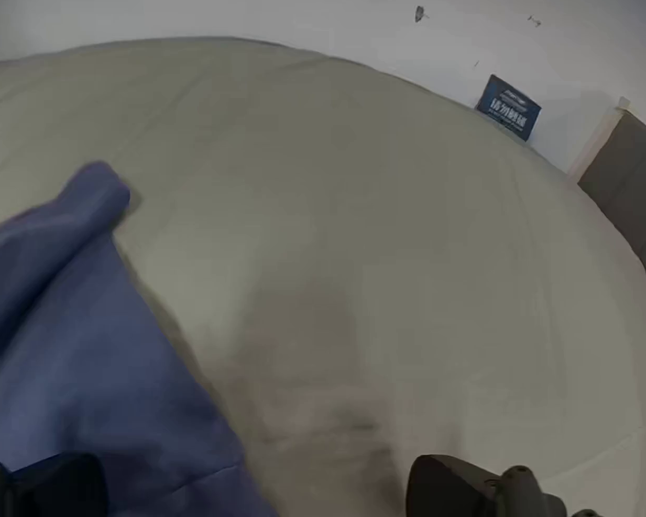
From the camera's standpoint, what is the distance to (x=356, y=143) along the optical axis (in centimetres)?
24.5

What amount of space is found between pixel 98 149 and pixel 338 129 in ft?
0.64

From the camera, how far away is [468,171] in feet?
0.96

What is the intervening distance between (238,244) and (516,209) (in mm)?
282

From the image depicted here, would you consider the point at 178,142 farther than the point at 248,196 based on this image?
Yes

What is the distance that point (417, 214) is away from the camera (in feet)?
0.64

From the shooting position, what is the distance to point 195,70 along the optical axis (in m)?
0.32

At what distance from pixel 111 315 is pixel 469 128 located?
0.55 m

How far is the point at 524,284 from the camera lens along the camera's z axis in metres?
0.19

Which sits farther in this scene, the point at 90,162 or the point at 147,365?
the point at 90,162

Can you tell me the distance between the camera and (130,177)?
14.8 centimetres

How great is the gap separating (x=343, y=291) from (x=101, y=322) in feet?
0.34

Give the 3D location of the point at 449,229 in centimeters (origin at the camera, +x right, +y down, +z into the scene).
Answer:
(8.7, -2.2, 19.7)

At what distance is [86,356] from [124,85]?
12.80 inches

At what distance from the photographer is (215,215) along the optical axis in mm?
144

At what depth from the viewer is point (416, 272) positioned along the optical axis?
157mm

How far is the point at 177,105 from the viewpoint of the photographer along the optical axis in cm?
23.0

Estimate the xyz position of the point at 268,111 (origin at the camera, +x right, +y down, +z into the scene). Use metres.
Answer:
(-0.043, -0.135, 0.252)

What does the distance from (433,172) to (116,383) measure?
27.1 centimetres

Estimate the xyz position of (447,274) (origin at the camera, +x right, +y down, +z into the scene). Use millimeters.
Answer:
(72, 7, 165)

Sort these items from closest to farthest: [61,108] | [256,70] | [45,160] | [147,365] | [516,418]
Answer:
[147,365]
[516,418]
[45,160]
[61,108]
[256,70]

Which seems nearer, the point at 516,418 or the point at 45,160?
the point at 516,418

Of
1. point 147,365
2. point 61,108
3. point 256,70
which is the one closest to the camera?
point 147,365
